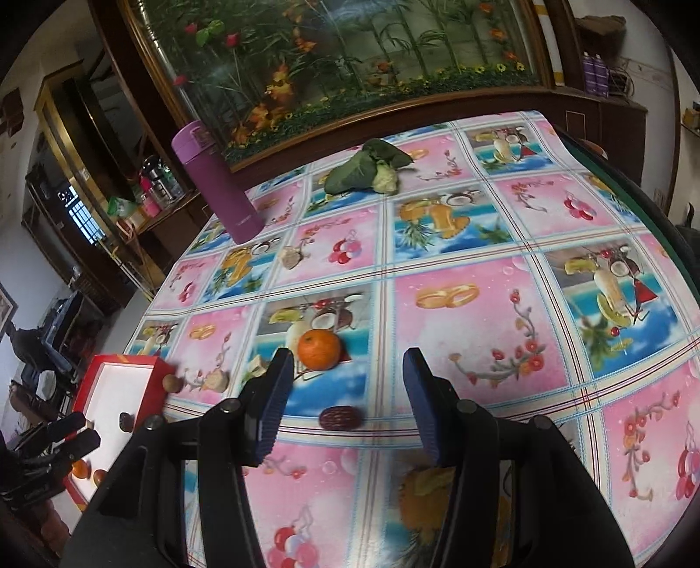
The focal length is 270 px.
Suppose a cable pulls the purple flask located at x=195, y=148 and the orange located at x=319, y=348 toward the lens at the same speed. Does the purple flask arrive first?
1. yes
2. no
Answer: 2
Moving a pointer rightward across the image, is the dark wrinkled fruit located at x=339, y=419 reached after the purple flask?
1. yes
2. no
Answer: 1
If I'm looking into the lens and want the purple flask moved next to the dark wrinkled fruit located at x=339, y=419, do I move it to my left or right?
1. right
2. left
Answer: 2
For an observer way out past the purple flask and the dark wrinkled fruit located at x=339, y=419, facing the camera, which would be the foreground object, the dark wrinkled fruit located at x=339, y=419 or the purple flask?
1. the purple flask
2. the dark wrinkled fruit
Answer: 1
Scanning this photo from bottom to top, which of the orange located at x=319, y=348 or the purple flask do you reach last?
1. the purple flask
2. the orange
Answer: 1
